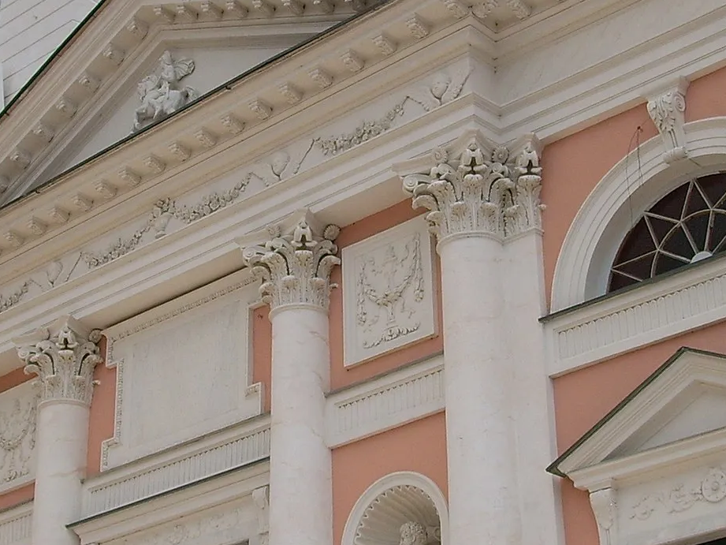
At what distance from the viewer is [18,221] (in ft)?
53.5

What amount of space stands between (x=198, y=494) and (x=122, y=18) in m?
4.56

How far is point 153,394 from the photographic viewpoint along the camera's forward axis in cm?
1534

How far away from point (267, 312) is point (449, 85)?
8.76 feet

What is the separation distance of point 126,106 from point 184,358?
265 centimetres

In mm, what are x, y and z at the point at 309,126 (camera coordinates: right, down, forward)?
(-455, -1237, 14371)

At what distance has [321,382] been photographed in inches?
539

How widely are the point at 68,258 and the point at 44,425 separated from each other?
1.63 metres

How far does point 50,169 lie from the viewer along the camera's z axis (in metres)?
16.7

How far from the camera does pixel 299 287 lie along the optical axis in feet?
45.8

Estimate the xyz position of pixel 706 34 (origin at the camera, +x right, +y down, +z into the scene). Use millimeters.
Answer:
(2502, -1733, 12326)

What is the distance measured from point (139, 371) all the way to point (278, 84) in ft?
10.2

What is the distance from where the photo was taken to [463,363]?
41.0 ft

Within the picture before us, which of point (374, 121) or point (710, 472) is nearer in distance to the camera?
point (710, 472)

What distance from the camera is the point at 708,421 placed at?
11382 mm

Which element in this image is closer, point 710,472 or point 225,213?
point 710,472

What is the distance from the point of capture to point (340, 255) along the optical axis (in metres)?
14.1

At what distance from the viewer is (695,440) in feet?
36.8

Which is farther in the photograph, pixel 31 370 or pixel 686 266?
pixel 31 370

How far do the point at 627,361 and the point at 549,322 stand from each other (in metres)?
0.75

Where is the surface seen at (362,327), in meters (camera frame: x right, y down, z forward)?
(-0.01, 0.44, 13.74)
